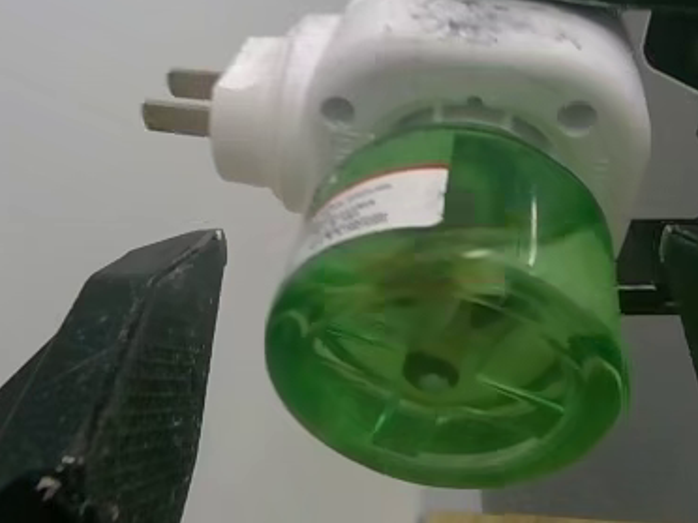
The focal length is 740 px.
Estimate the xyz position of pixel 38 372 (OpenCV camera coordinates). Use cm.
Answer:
(-2.8, 1.0, 7.0)

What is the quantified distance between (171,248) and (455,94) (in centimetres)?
4.1

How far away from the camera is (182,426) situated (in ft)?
0.29

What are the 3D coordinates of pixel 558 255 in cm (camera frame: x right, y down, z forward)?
(2.3, -0.1, 8.2)

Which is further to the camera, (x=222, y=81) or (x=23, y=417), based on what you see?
(x=222, y=81)

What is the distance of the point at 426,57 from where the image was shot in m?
0.09

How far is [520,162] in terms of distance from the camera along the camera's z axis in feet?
0.30

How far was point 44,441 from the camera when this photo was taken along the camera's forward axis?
6.4cm

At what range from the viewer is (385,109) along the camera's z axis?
98 mm

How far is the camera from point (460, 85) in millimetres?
94

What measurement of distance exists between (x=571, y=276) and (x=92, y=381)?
5.0 cm

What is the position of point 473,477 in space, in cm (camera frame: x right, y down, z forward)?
(1.6, 2.8, 9.8)

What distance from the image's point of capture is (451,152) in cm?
9.1

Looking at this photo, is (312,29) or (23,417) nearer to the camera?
(23,417)

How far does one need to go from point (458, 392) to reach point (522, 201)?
24 mm

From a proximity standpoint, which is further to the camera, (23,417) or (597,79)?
(597,79)

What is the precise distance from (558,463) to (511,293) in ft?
0.09

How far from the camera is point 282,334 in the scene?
0.284 ft

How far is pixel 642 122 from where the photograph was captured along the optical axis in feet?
0.31

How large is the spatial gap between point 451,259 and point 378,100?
0.03m
